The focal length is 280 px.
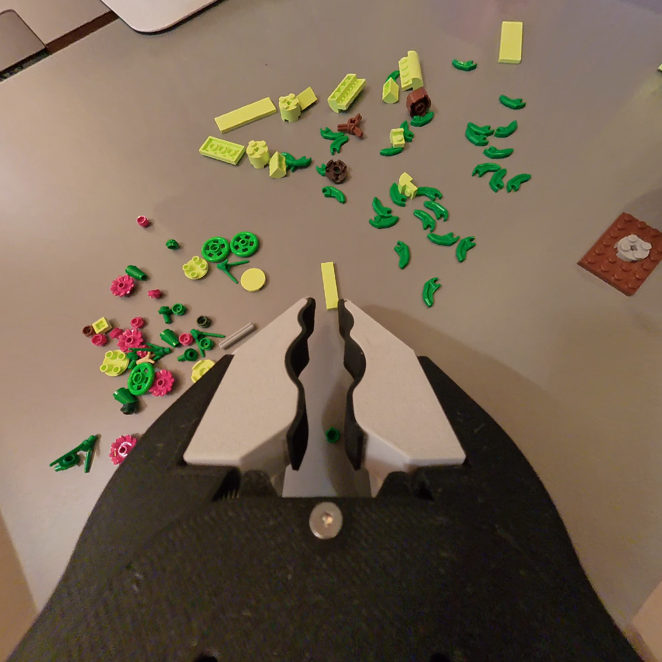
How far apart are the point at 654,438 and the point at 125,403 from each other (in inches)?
10.86

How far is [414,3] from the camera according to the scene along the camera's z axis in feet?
0.847

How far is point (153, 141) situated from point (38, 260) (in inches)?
4.92

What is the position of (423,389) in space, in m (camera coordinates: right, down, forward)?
(0.027, 0.018, 0.083)

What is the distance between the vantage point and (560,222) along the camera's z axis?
7.04 inches

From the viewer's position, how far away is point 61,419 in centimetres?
16.1

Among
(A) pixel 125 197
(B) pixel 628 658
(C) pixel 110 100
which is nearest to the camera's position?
(B) pixel 628 658

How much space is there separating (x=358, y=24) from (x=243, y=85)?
0.123m

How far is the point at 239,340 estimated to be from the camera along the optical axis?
0.554 ft

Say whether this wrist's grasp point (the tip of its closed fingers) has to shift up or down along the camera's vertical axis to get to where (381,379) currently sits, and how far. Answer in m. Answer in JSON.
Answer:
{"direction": "down", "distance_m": 0.030}

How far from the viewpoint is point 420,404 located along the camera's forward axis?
7.8 cm

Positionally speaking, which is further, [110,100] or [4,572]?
[110,100]

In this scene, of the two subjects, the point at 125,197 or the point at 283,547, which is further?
the point at 125,197

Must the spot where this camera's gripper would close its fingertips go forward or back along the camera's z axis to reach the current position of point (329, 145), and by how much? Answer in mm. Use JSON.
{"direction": "forward", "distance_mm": 60}

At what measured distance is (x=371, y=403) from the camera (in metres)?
0.078

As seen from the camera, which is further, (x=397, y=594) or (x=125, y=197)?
(x=125, y=197)

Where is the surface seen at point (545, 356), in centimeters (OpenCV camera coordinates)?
(11.9, 1.4, 15.4)

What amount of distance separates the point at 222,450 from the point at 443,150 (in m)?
0.237

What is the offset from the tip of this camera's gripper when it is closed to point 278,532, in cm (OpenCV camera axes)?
(-0.9, 5.0, -10.4)

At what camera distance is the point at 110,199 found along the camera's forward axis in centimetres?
20.9

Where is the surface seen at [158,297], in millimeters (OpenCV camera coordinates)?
(-112, -22, 181)

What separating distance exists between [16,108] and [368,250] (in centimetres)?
34.6

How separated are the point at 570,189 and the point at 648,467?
168 millimetres

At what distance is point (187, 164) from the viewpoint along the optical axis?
0.708 ft

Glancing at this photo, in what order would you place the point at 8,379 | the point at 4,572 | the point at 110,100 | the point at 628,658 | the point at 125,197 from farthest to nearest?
the point at 110,100
the point at 125,197
the point at 8,379
the point at 4,572
the point at 628,658

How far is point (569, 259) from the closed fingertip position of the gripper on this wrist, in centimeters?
15.0

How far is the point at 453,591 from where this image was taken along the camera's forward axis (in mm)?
42
